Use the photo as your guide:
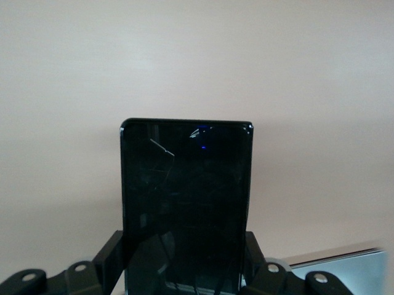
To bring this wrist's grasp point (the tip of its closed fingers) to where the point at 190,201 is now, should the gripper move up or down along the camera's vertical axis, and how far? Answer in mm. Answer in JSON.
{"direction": "up", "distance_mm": 34}

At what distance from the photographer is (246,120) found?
0.343 m

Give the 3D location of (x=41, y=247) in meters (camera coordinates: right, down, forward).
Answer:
(-0.228, 0.141, 0.342)

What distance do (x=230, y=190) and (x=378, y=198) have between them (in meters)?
0.405

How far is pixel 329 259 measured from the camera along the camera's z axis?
0.418 metres

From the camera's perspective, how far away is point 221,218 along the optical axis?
129 millimetres

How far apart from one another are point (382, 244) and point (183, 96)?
0.442 meters

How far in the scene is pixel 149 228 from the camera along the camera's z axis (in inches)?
5.28

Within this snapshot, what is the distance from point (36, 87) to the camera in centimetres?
29.5

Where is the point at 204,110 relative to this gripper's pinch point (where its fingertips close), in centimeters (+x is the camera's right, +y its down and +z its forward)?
(1.7, -11.7, 16.7)

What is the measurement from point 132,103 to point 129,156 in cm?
20.4

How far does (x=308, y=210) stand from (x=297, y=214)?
0.77 inches

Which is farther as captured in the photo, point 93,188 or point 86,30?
point 93,188

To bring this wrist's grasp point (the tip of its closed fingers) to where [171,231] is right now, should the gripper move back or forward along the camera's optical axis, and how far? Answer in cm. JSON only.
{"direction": "back", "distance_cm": 3.1}

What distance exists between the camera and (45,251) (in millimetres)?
344

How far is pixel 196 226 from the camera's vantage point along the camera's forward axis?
0.131 metres

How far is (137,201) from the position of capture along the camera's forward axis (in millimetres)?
133

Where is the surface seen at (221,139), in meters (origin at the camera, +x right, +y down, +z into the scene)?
(0.012, -0.006, 0.123)

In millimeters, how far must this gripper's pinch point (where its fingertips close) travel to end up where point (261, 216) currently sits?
248

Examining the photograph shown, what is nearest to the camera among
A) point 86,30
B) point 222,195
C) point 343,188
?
point 222,195

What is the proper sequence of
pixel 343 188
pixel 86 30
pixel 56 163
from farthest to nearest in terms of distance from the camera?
pixel 343 188, pixel 56 163, pixel 86 30

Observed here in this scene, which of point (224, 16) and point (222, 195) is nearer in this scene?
point (222, 195)

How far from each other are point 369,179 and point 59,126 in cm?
47.7

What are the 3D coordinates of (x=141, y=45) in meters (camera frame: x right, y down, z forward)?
(-0.073, -0.133, 0.301)

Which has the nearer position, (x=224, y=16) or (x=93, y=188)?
(x=224, y=16)

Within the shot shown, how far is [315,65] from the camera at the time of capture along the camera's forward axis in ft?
1.104

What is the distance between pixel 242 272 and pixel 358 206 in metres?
0.365
